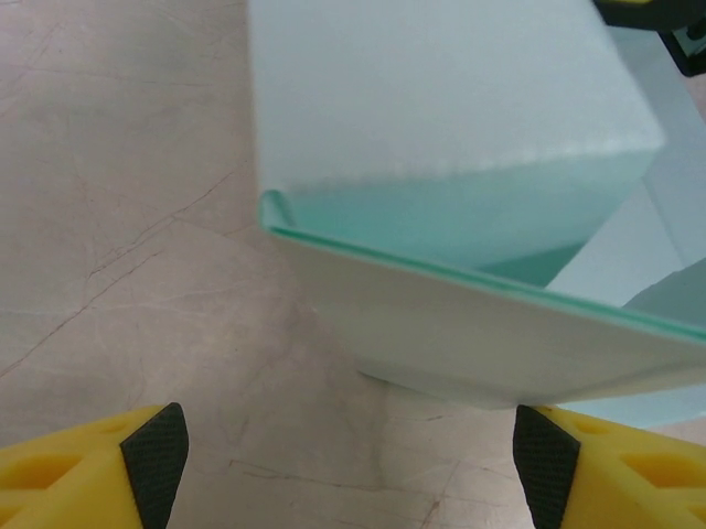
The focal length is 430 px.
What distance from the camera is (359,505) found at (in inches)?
4.61

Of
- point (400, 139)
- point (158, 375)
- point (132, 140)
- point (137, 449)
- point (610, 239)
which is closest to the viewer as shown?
point (400, 139)

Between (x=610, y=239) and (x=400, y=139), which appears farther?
(x=610, y=239)

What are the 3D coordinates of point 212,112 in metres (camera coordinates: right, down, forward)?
(-0.049, -0.056, 0.157)

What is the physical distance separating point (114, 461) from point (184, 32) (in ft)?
0.533

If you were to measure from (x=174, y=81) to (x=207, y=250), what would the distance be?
71mm

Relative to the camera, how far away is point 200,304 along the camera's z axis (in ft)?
0.424

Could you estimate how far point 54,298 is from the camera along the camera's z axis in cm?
12.1

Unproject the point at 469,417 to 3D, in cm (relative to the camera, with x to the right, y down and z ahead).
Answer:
(3.8, 4.7, 13.3)

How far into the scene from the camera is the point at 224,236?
0.457ft

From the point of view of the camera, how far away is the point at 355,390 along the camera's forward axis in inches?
5.08

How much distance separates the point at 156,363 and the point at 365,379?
0.060 m

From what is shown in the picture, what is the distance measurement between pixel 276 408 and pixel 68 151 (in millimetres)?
106

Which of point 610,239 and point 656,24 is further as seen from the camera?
point 610,239

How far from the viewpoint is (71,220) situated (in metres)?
0.131

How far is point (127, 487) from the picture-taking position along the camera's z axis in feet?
0.231

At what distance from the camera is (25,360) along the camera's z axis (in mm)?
113
